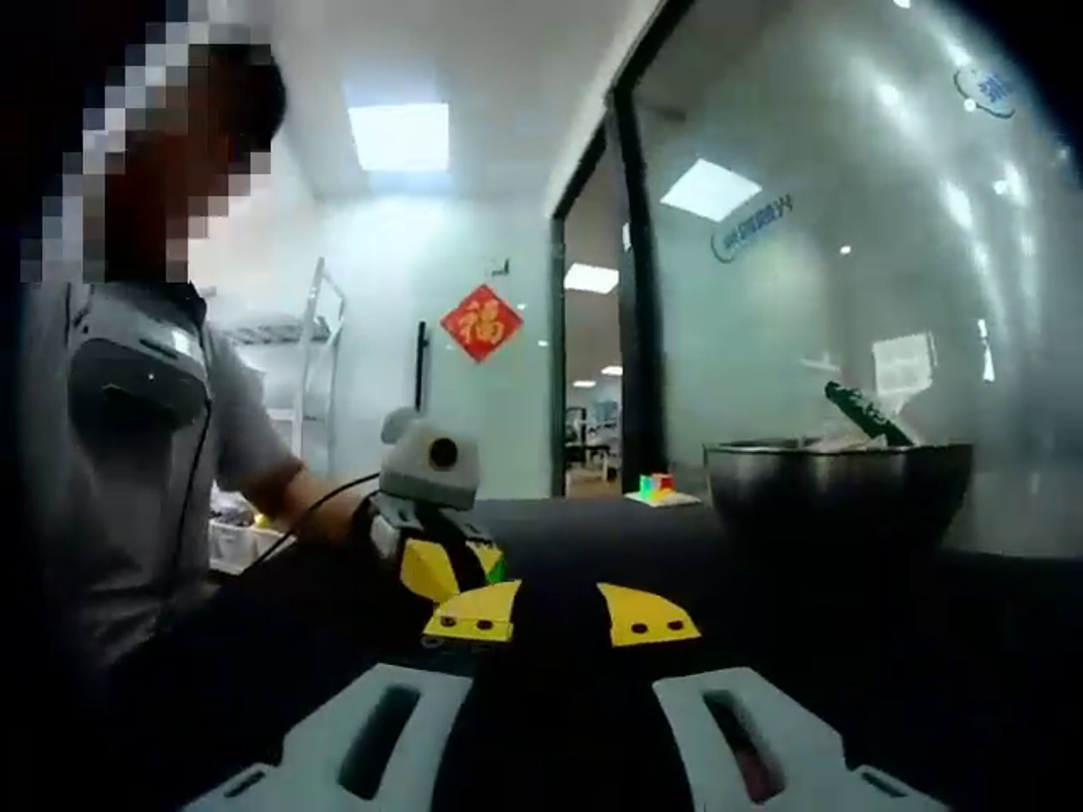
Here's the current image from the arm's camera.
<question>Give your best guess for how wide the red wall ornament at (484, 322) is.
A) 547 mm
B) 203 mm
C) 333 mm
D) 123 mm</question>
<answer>C)</answer>
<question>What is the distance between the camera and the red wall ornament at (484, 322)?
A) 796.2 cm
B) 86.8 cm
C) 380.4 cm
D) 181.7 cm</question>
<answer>D)</answer>
